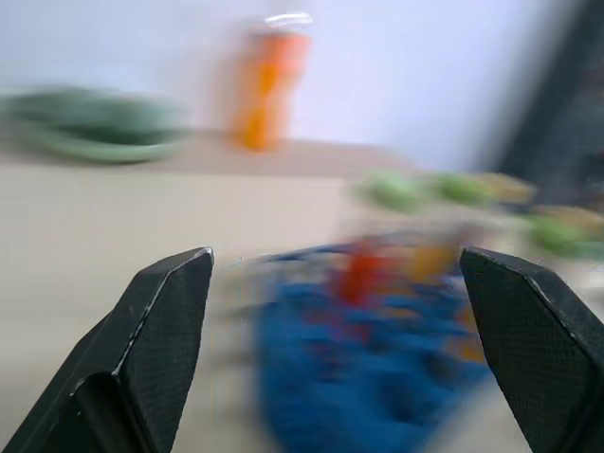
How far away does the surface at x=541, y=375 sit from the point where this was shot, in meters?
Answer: 0.068 m
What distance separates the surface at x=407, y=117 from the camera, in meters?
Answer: 0.847 m
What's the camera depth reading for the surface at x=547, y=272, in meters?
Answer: 0.075 m
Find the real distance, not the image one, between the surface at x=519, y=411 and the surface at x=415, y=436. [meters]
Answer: 0.089 m
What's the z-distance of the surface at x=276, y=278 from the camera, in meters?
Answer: 0.222 m
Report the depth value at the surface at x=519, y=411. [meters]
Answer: 0.075 m
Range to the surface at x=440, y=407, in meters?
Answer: 0.168 m
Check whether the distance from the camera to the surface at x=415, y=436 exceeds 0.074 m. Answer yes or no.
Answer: Yes
